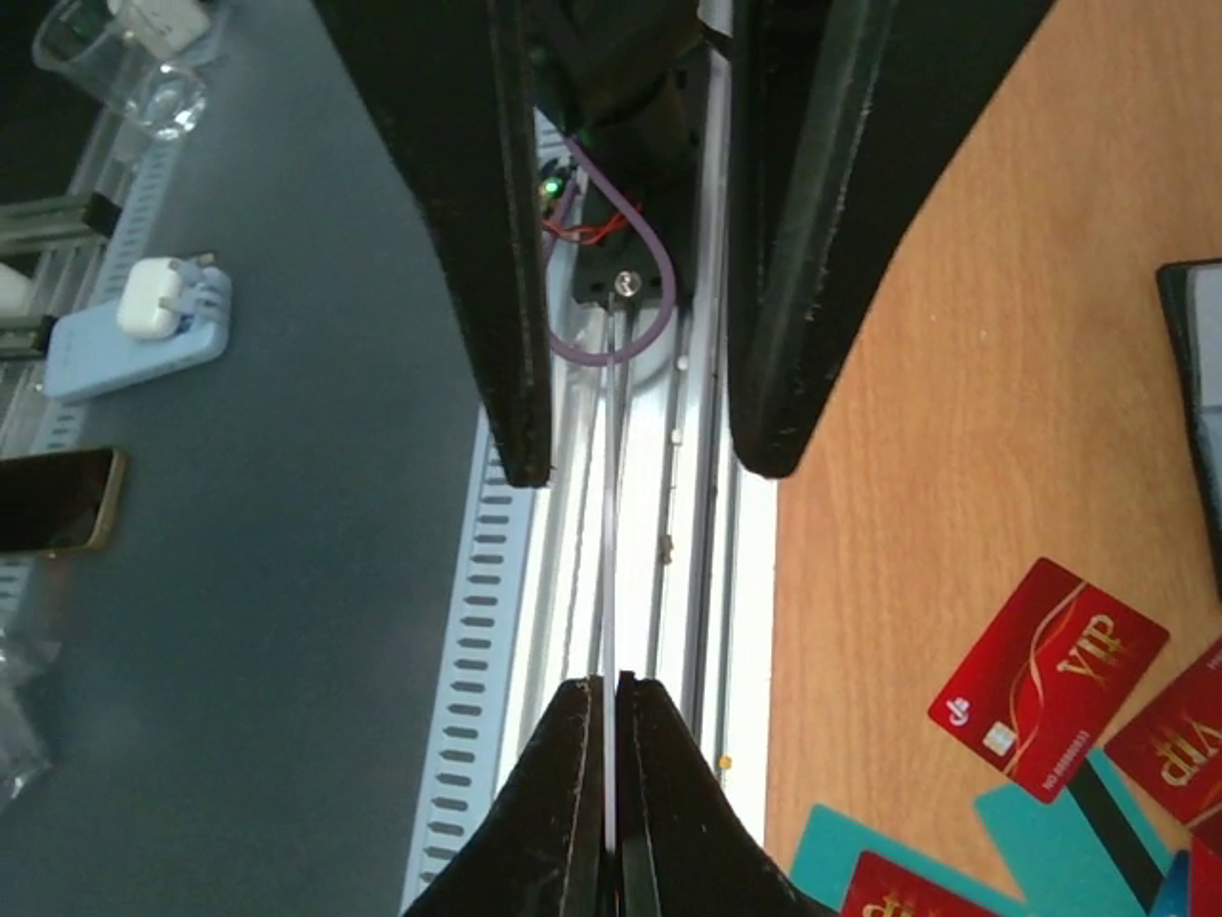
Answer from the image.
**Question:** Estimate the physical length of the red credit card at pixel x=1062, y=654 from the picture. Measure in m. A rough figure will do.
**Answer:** I'd say 0.08 metres.

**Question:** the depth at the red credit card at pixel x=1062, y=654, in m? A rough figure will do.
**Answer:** Roughly 0.30 metres from the viewpoint.

